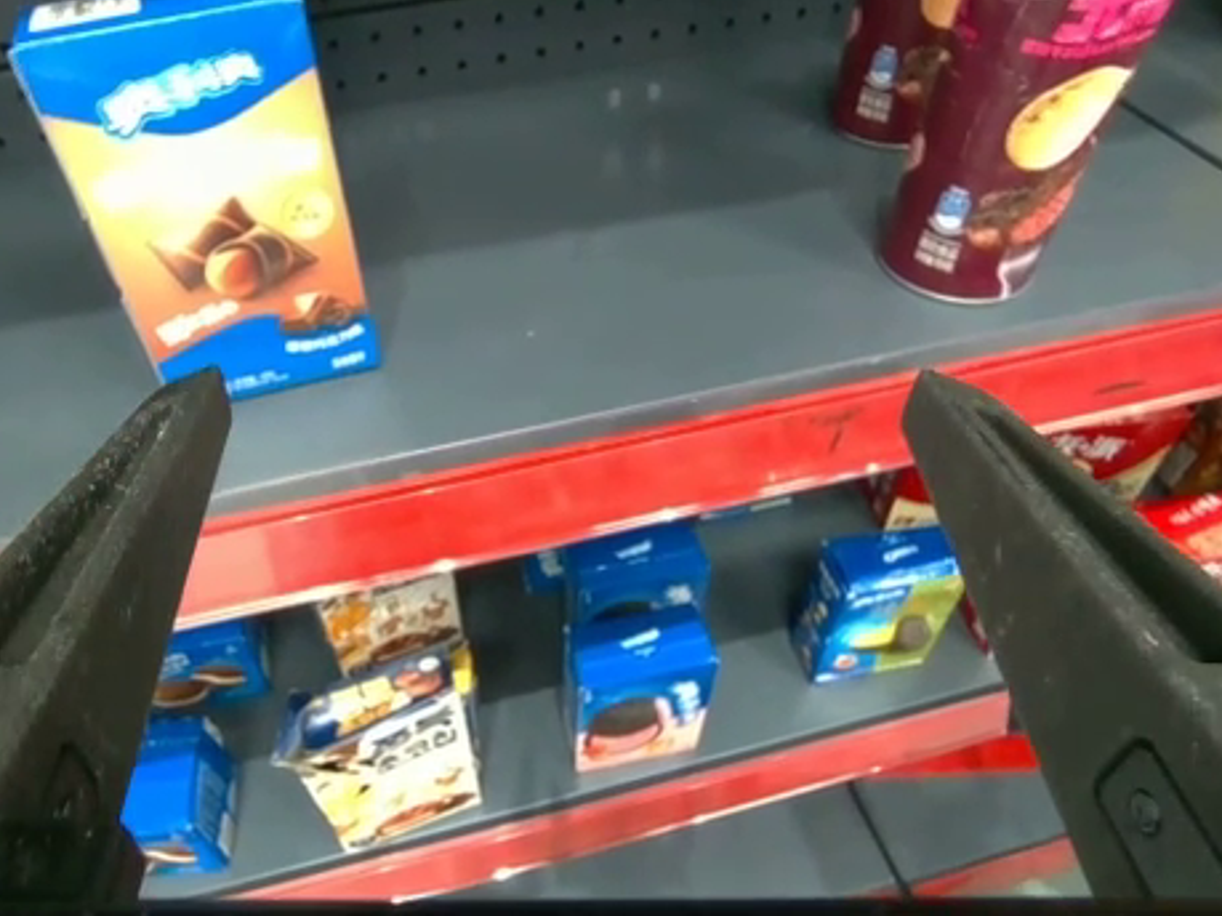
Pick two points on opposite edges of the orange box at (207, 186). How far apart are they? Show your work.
True span ~ 8.3 cm
Edges: (84, 214), (334, 159)
Span in pixels = sqrt((334 - 84)**2 + (214 - 159)**2) = 256 px
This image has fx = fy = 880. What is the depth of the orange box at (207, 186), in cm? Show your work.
Distance = focal length * true span / span in pixels = 880 * 8.3 / 256 = 28.5 cm
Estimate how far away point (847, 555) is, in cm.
63.3
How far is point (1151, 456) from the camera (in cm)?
76.7
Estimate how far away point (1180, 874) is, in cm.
7.4
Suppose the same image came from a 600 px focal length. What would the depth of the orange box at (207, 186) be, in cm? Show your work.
Distance = focal length * true span / span in pixels = 600 * 8.3 / 256 = 19.5 cm
